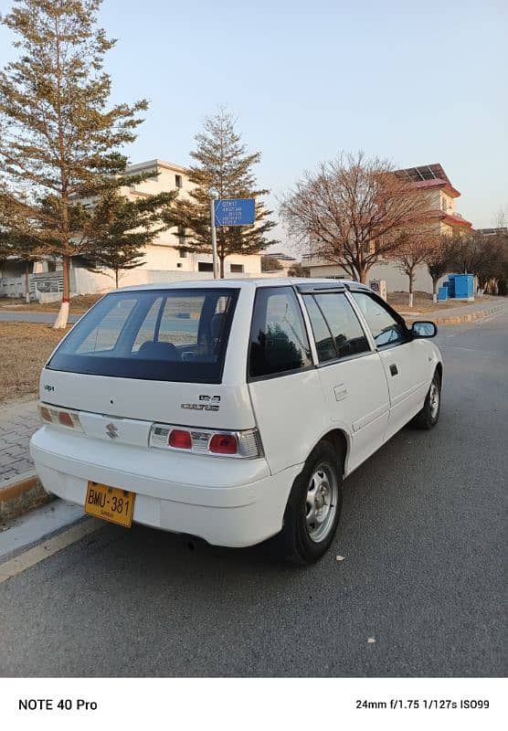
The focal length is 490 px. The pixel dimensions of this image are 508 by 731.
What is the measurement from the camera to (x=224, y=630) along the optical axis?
7.43 ft

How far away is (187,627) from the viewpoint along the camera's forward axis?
90.2 inches

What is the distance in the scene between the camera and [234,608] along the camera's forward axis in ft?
7.95

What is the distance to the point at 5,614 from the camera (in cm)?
244

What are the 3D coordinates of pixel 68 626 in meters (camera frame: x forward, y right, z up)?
(2.33, -0.89, -1.25)

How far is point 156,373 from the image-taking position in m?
2.50

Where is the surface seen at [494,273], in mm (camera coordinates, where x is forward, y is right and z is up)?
(45844, 22732, 8670)

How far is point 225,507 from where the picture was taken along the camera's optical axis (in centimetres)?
223

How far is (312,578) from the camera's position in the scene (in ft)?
8.67

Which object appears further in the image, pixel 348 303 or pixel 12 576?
pixel 348 303

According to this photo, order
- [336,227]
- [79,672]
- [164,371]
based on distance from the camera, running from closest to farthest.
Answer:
[79,672] < [164,371] < [336,227]

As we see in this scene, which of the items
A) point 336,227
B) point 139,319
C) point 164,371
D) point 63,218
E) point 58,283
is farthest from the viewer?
point 58,283

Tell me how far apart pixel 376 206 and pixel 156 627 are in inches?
791

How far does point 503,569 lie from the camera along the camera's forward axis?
8.77 feet

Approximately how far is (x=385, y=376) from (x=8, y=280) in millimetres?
50520

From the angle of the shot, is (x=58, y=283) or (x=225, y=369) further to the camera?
(x=58, y=283)

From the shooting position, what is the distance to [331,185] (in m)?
20.3

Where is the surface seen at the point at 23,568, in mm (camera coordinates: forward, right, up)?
(2836, -1348, -1187)

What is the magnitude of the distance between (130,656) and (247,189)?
26.9m

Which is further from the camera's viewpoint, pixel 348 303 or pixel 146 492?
pixel 348 303

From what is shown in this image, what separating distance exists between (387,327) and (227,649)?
9.28ft

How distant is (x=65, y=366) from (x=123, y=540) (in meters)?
1.17

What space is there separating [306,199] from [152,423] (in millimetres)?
19792
